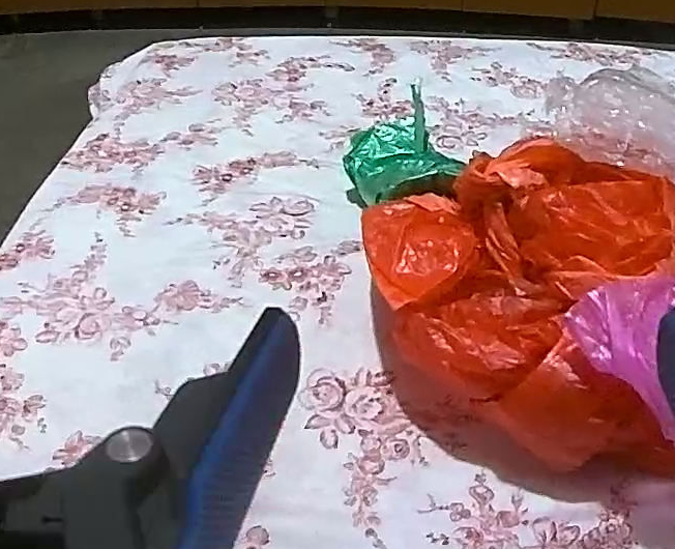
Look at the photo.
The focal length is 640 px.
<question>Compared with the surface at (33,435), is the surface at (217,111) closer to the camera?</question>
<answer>No</answer>
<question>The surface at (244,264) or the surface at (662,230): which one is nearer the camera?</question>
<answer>surface at (662,230)</answer>
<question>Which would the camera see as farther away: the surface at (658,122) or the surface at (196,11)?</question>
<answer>surface at (196,11)</answer>
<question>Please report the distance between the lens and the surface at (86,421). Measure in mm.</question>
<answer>239</answer>
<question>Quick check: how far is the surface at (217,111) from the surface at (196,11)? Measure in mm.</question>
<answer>1512</answer>
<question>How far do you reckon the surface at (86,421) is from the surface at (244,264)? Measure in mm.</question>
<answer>107</answer>
